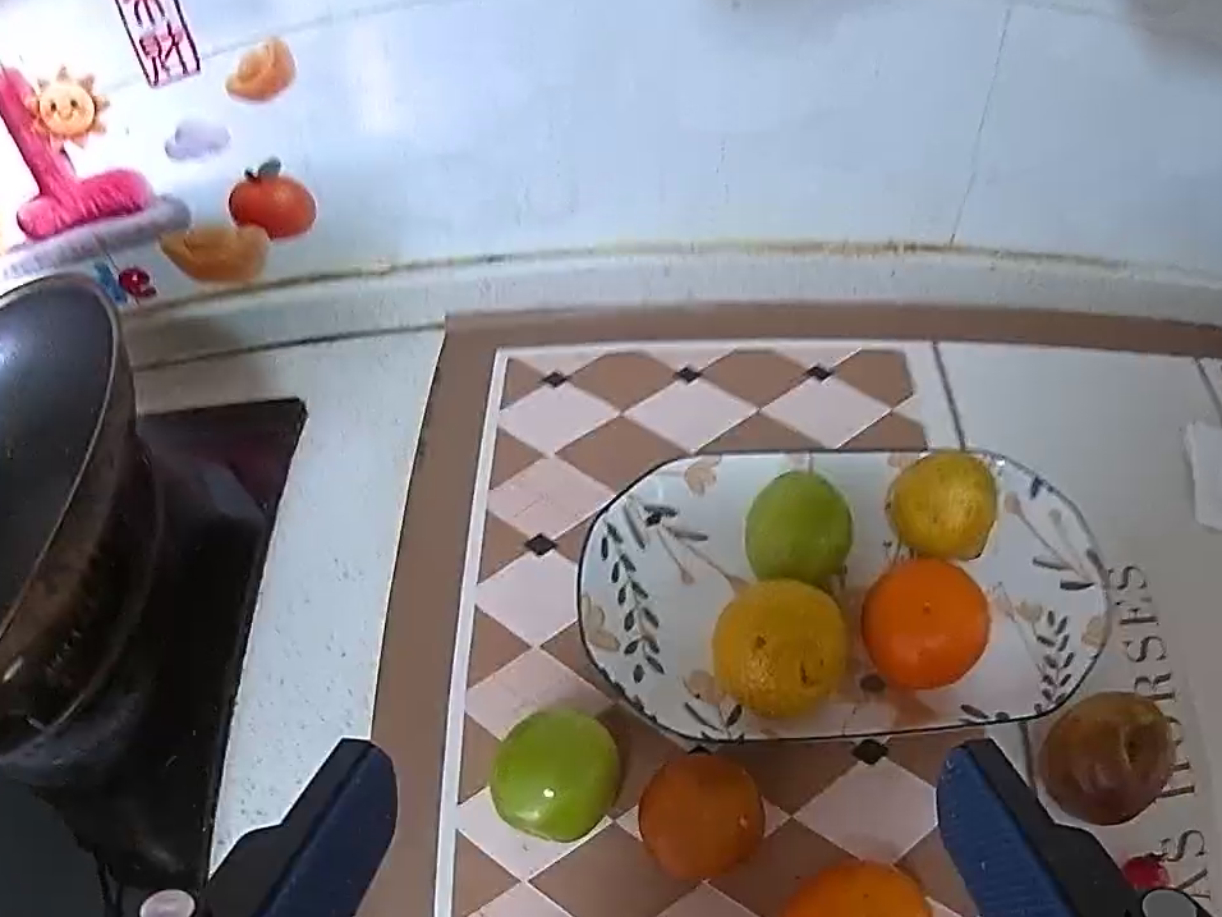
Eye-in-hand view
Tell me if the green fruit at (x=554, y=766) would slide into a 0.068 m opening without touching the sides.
Yes.
